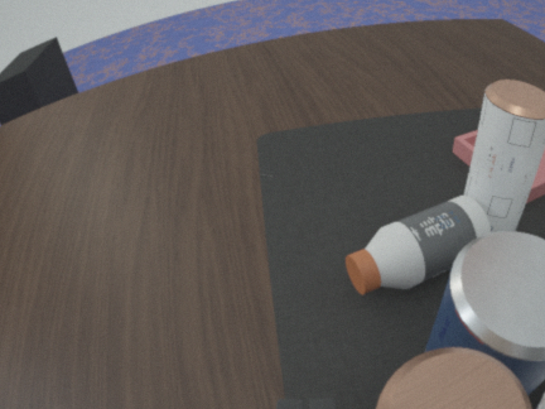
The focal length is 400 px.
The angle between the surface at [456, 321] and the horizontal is 89 degrees.
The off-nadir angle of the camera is 48 degrees.
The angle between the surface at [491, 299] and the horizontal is 0 degrees.
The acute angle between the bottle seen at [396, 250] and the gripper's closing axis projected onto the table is 23 degrees.
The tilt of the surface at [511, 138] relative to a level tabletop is 90 degrees.
